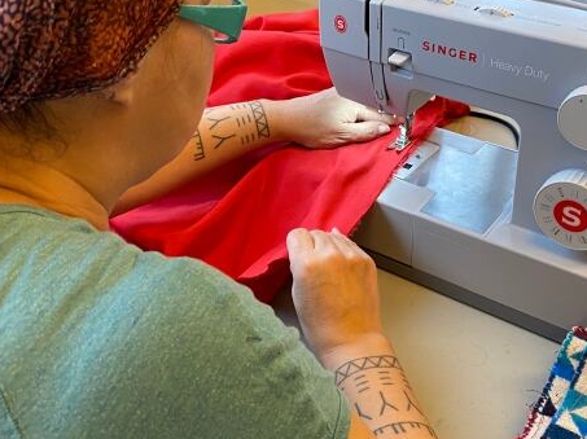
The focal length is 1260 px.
Taking depth into account, the eyeglasses at pixel (218,16) and the surface at (499,282) are 0.384 m apart.
The depth offset of the surface at (235,249) relative to the eyeglasses at pixel (218,16) is 0.295 m.
The surface at (169,403) lies at roughly 0.806 m from the camera.
